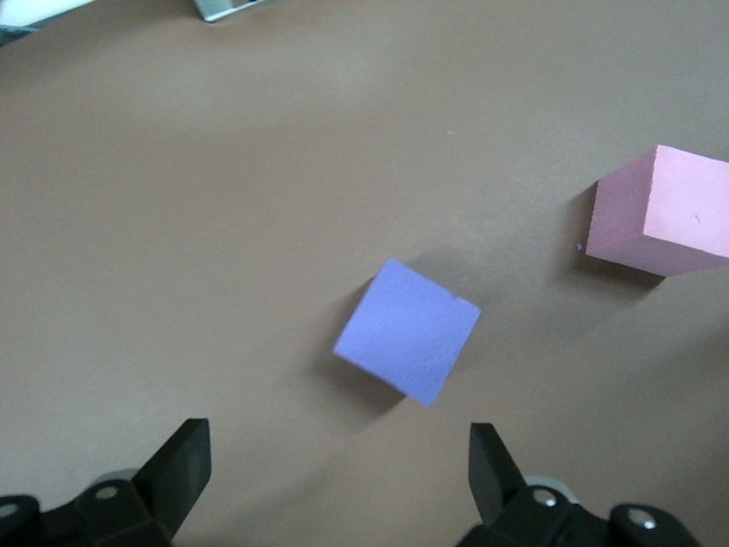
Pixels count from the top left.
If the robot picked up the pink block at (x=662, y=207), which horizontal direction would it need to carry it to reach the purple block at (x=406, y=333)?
left
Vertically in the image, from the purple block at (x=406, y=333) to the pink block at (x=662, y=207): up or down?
up
